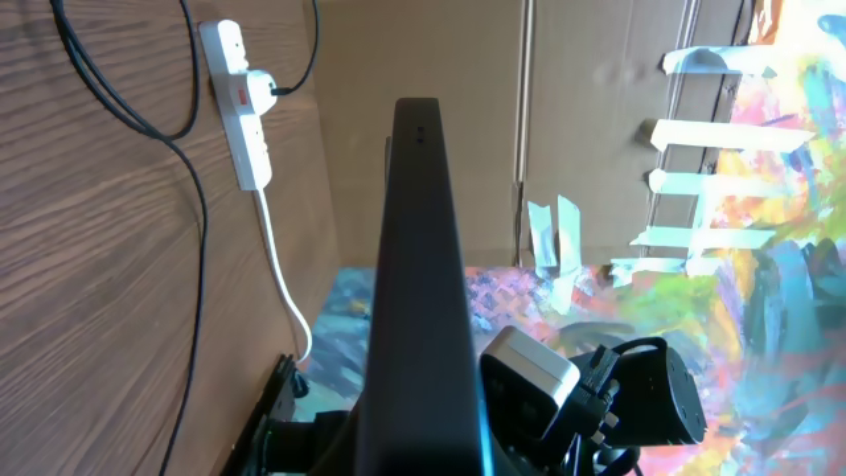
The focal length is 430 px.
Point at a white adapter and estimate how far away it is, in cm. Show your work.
Pixel: (242, 85)
Edge pixels: (220, 109), (274, 95)
Apparent size = √((274 − 220)² + (109 − 95)²) = 56 px
True size ≈ 6.6 cm
Depth = focal length × true size ÷ apparent size = 430 × 6.6 ÷ 56 = 50.7 cm
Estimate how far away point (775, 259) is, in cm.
105.9
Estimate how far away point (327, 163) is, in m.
0.977
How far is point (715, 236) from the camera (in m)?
1.033
